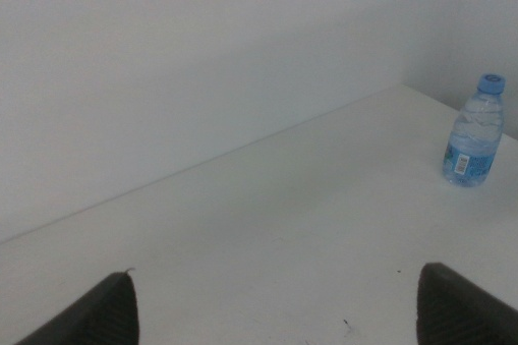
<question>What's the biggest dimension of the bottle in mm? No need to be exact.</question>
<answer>I make the bottle about 163 mm.</answer>
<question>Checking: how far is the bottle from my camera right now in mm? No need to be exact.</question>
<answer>Estimated at 617 mm.</answer>
